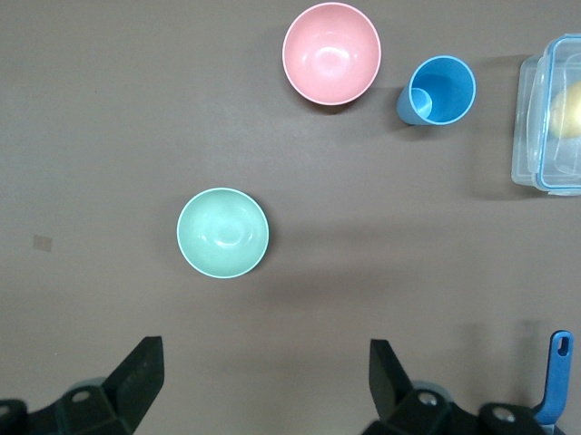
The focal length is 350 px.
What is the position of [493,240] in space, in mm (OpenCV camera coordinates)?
(324, 35, 564)

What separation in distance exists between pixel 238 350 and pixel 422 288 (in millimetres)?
324

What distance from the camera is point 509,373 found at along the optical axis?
59.2 centimetres

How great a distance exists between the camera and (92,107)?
1.781 ft

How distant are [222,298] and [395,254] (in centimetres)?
29.2

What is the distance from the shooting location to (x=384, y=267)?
1.874 feet

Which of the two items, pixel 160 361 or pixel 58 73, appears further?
pixel 58 73

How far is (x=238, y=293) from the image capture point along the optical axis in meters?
0.581

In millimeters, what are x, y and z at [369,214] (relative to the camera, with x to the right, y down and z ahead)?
(121, -7, 560)

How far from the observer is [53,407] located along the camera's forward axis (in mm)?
102

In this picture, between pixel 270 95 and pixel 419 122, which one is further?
pixel 270 95

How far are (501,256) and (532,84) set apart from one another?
10.41 inches

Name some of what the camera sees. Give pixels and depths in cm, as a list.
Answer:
- pale green bowl [222,233]: 56.1 cm

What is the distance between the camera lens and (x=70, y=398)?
0.103 meters

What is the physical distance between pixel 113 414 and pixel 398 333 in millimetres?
551

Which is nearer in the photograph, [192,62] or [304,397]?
[192,62]

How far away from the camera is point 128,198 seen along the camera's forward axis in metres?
0.562

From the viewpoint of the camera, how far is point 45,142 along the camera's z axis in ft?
1.805
